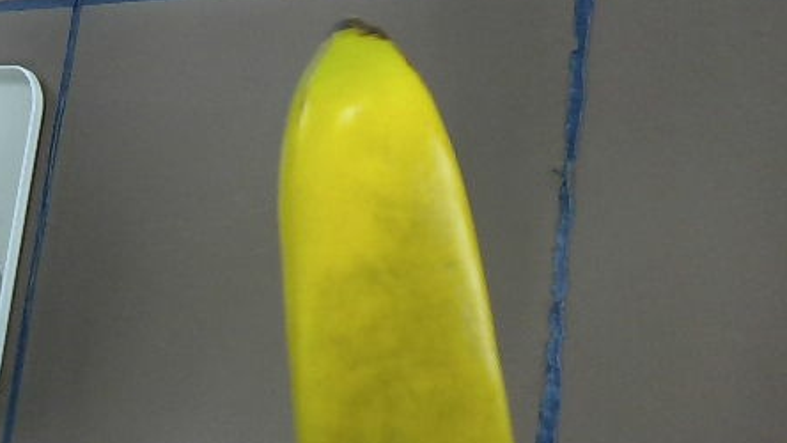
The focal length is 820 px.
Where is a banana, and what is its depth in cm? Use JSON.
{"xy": [403, 429], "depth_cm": 13.0}
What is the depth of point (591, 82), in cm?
40.3
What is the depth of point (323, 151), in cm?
14.5
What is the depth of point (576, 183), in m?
0.398
